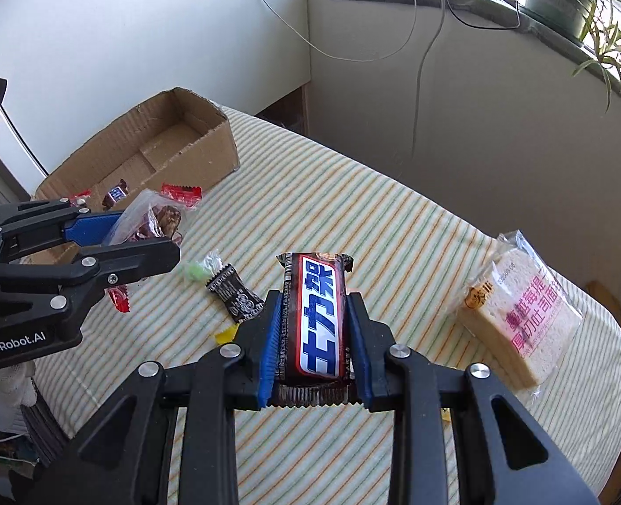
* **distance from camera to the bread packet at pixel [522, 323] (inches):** 5.8
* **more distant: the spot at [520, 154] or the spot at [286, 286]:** spot at [520, 154]
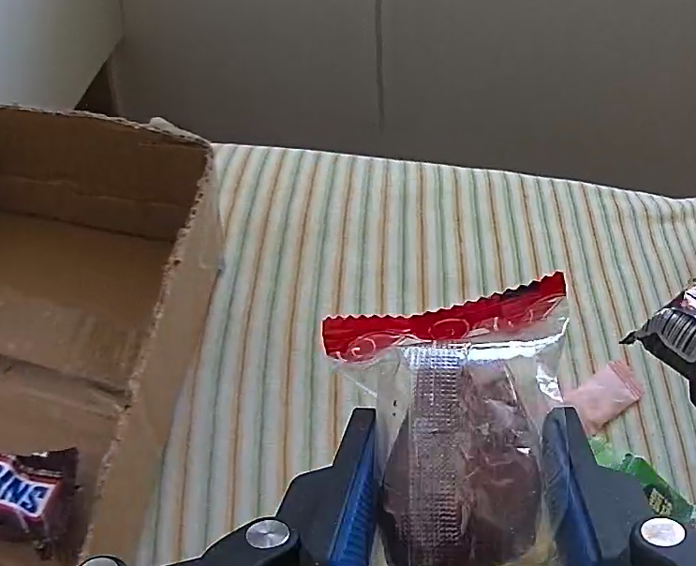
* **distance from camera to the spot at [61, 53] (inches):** 18.6
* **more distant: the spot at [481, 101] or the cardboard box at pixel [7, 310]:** spot at [481, 101]
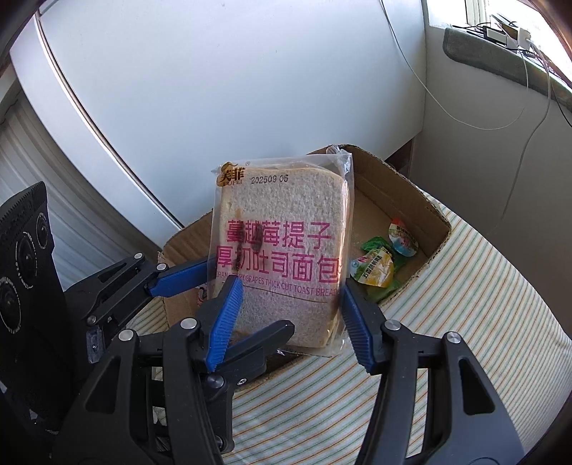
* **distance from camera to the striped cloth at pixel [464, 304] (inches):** 6.3
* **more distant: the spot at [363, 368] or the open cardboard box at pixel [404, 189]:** open cardboard box at pixel [404, 189]
